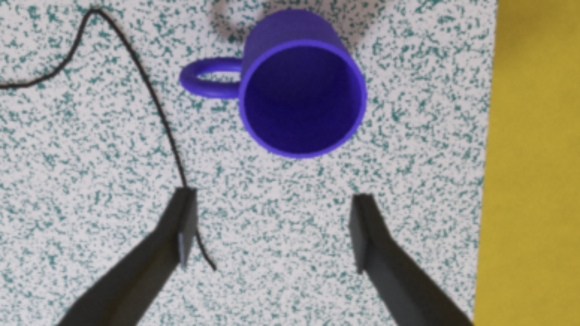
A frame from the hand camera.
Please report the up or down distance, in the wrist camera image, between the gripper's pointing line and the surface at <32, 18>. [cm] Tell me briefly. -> Looks like 2.0 centimetres up.
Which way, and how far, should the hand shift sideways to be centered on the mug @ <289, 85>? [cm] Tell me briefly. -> Around 0.7 centimetres to the right.
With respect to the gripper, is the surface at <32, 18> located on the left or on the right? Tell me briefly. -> Left!
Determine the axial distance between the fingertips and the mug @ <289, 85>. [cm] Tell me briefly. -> It's 17.4 centimetres.
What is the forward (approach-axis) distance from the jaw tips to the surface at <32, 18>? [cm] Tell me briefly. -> Something like 17.0 centimetres.
